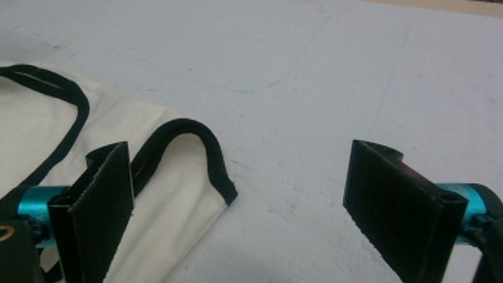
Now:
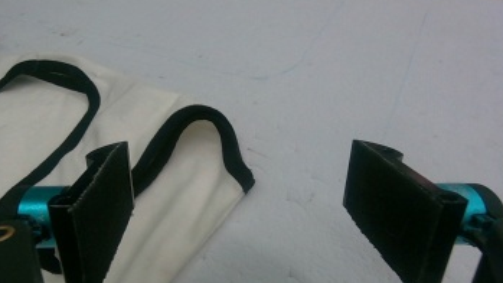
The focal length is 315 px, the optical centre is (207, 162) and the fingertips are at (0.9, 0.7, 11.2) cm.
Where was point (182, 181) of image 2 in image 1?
[167, 193]
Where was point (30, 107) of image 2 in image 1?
[22, 119]
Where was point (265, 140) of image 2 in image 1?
[250, 153]
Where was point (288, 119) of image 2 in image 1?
[273, 131]
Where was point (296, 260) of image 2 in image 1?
[276, 270]
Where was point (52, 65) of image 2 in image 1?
[46, 76]
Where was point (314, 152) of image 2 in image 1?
[297, 164]
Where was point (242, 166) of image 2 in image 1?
[226, 179]
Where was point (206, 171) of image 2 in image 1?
[191, 183]
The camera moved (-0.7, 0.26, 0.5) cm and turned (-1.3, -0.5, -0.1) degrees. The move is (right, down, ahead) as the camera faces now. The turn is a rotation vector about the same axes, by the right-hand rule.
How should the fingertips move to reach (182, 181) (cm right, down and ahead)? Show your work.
In image 1: (167, 193)
Lens distortion: small, but there's too little parallax to triangulate reliably
Estimated depth ≈ 16.9 cm
Right of the camera = (x - centre x) * depth / focal length = (182 - 207) * 16.9 / 315 = -1.3 cm
Down from the camera = (y - centre y) * depth / focal length = (181 - 162) * 16.9 / 315 = 1.0 cm
From the fingertips = (right, down, depth) - fingertips = (-1.3, 1.0, 16.9) - (0.9, 0.7, 11.2) = (-2.2, 0.3, 5.7) cm
Between the fingers? no
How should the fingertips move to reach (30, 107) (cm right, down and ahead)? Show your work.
In image 1: (22, 119)
Lens distortion: small
With the camera's turn undone = (22, 119) rotated by (1.3, 0.5, 0.1) degrees = (25, 112)
Disparity in x = 25 - 30 = -5 px, too small to triangulate
Estimated depth ≈ 23.1 cm
Right of the camera = (x - centre x) * depth / focal length = (30 - 207) * 23.1 / 315 = -13.0 cm
Down from the camera = (y - centre y) * depth / focal length = (107 - 162) * 23.1 / 315 = -4.0 cm
From the fingertips = (right, down, depth) - fingertips = (-13.0, -4.0, 23.1) - (0.9, 0.7, 11.2) = (-13.9, -4.7, 11.9) cm
Between the fingers? no
